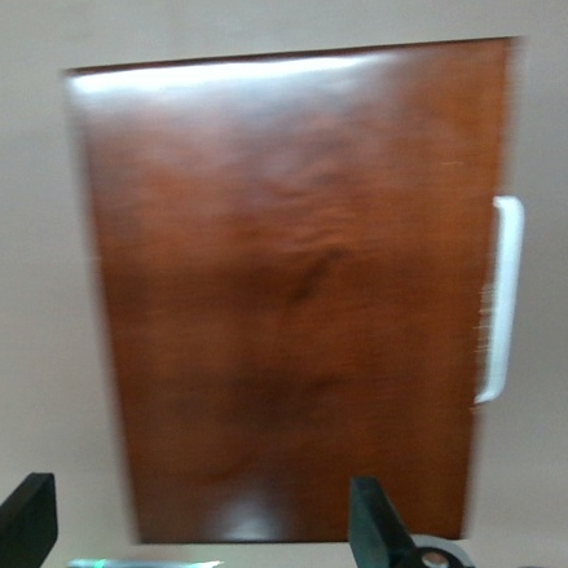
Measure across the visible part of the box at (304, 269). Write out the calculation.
Real size ≈ 34.4 cm
Endpoints: (289, 54), (324, 541)
Size in pixels = √((324 − 289)² + (541 − 54)²) = 488 px
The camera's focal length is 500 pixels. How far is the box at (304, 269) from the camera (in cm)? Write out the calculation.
Depth = focal length × real size / size in pixels = 500 × 34.4 / 488 = 35.2 cm
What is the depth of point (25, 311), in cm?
56.6
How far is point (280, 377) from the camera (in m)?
0.344
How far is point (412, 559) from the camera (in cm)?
10.6
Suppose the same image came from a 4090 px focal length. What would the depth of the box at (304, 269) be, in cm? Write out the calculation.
Depth = focal length × real size / size in pixels = 4090 × 34.4 / 488 = 288.3 cm
